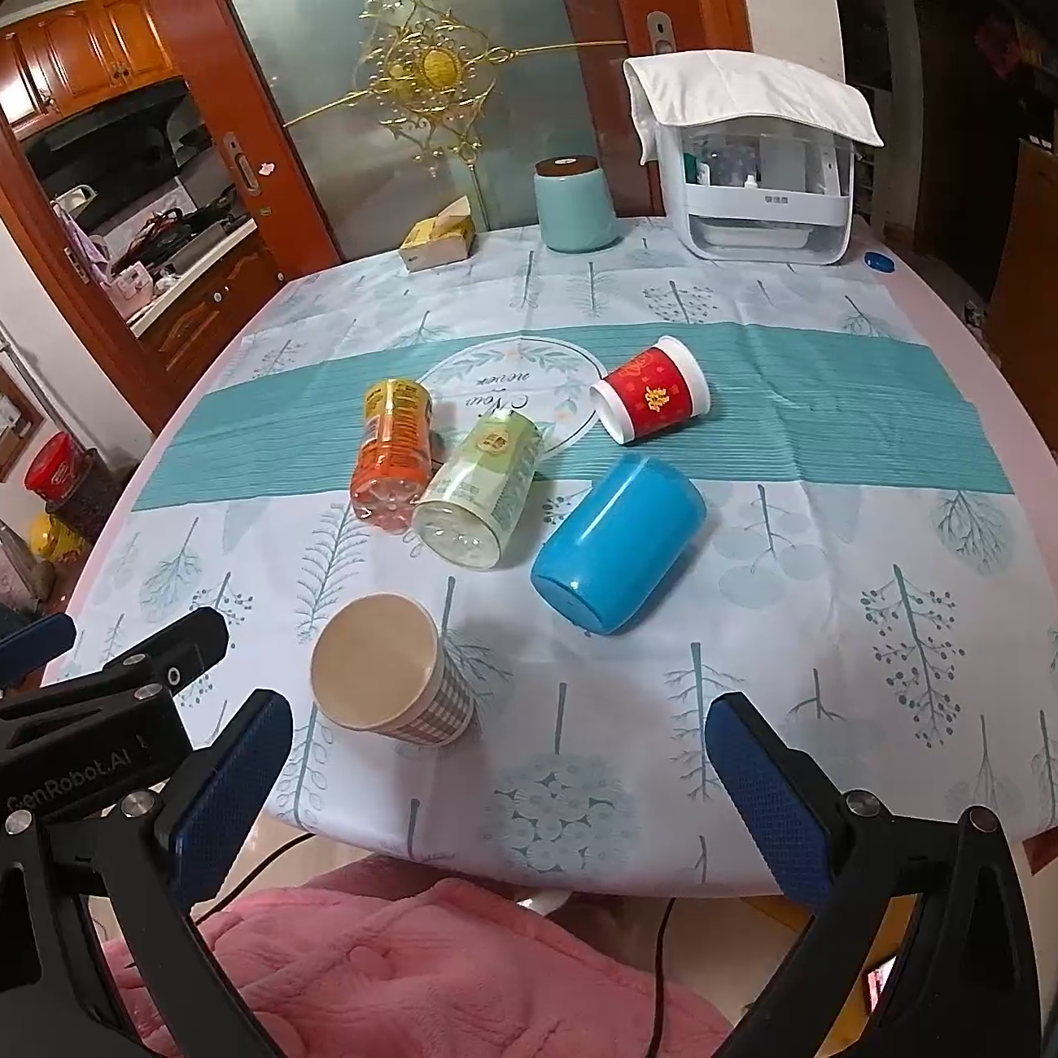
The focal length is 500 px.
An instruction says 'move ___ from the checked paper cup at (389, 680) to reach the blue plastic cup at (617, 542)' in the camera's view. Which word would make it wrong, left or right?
left
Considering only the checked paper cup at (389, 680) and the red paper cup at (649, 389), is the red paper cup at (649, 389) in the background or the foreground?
the background
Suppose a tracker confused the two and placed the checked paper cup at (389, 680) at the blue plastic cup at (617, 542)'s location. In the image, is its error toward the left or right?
right
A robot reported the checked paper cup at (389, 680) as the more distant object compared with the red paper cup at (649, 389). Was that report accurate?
no
